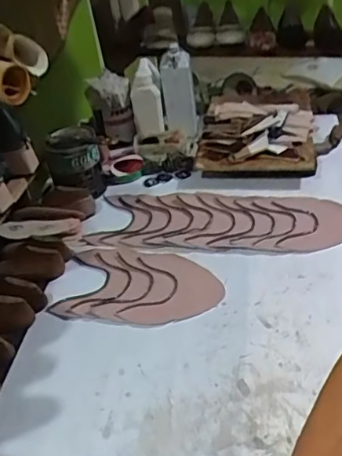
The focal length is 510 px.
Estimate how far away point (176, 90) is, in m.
1.18
